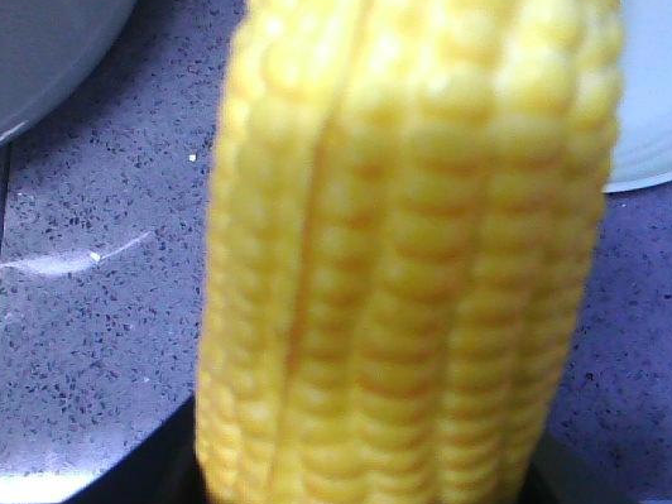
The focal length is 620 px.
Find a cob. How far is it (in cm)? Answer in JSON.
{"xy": [417, 140], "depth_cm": 6.2}
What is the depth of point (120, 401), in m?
0.233
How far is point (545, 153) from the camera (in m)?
0.064
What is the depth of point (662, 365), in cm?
23.4
